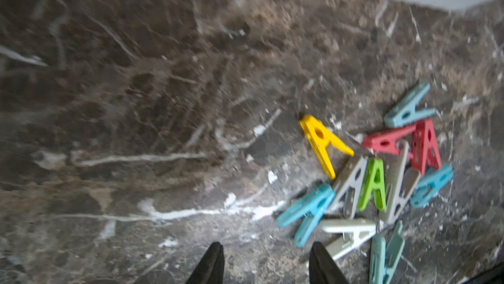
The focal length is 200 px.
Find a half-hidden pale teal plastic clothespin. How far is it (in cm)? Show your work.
Position in the image: (434, 180)
Edge pixels: (411, 204), (447, 166)
Size in the image = sqrt((447 - 411)^2 + (204 - 166)^2) = 52 px
Real size ≈ 5.4 cm
Distance from the camera = focal length * real size / size in the image = 200 * 5.4 / 52 = 20.8 cm
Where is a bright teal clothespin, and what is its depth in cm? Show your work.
Position in the image: (386, 254)
Edge pixels: (371, 251), (399, 260)
Size in the image = sqrt((399 - 371)^2 + (260 - 251)^2) = 29 px
Real size ≈ 3.0 cm
Distance from the camera = focal length * real size / size in the image = 200 * 3.0 / 29 = 20.7 cm
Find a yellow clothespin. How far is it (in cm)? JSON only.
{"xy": [319, 137], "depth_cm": 16.6}
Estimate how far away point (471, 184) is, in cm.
24.0
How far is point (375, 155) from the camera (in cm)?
19.6
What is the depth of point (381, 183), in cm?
18.9
